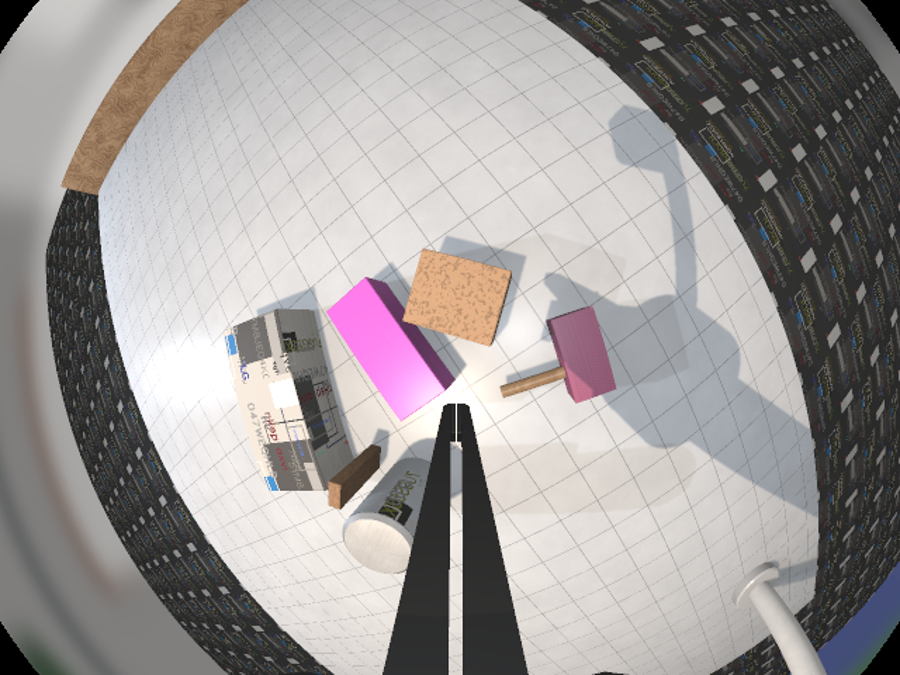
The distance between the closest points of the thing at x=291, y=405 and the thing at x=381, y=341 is 4.5 centimeters.
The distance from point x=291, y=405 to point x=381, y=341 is 11.2 centimeters.
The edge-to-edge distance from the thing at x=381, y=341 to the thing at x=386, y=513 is 5.6 centimeters.
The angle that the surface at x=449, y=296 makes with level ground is 0 degrees.
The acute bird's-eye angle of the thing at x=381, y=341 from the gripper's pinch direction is 54 degrees.
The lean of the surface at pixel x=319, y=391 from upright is 0 degrees.
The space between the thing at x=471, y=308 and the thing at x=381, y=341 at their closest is 0.5 centimeters.
